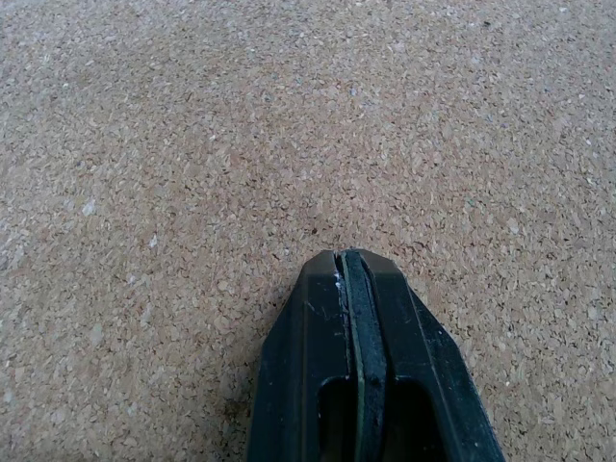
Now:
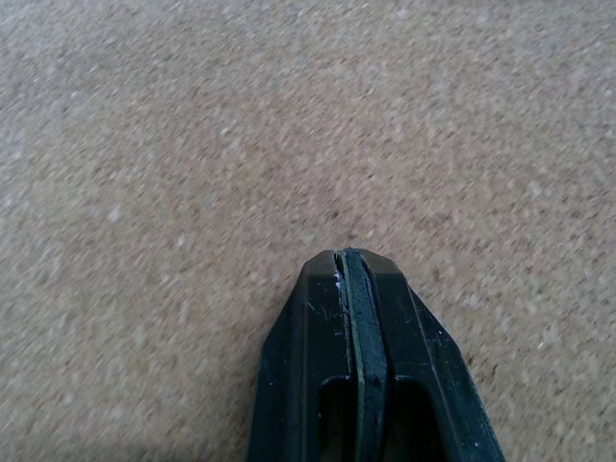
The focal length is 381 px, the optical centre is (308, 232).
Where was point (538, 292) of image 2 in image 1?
[508, 329]
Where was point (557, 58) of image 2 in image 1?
[542, 104]
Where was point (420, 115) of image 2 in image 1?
[407, 144]
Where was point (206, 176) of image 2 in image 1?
[187, 180]
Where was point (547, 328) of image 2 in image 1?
[514, 367]
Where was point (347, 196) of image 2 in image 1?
[327, 215]
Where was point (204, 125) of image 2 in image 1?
[192, 130]
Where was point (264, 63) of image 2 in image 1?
[260, 77]
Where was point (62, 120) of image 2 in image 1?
[48, 109]
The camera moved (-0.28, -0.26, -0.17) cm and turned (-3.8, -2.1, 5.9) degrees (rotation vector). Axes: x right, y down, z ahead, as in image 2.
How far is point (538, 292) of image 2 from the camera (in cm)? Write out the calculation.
Match in image 1: (508, 329)
Lens distortion: small
Corrected for the turn = (508, 329) rotated by (3.8, 2.1, -5.9) degrees = (531, 282)
Shift in y = 282 - 292 = -10 px
Pixels from centre = 282 - 232 = 50 px
Depth = (focal length * move down - pixels from centre * move ahead) / shift = (381 * (-0.26) - 50 * (-0.17)) / (-10) = (-99.06 - (-8.5)) / (-10) = -90.56 / (-10) = 9.1 cm
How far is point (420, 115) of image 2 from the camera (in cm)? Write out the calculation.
Match in image 1: (407, 144)
Lens distortion: small
Corrected for the turn = (407, 144) rotated by (3.8, 2.1, -5.9) degrees = (413, 105)
Shift in y = 105 - 115 = -10 px
Pixels from centre = 105 - 232 = -127 px
Depth = (focal length * move down - pixels from centre * move ahead) / shift = (381 * (-0.26) - (-127) * (-0.17)) / (-10) = (-99.06 - 21.59) / (-10) = -120.65 / (-10) = 12.1 cm
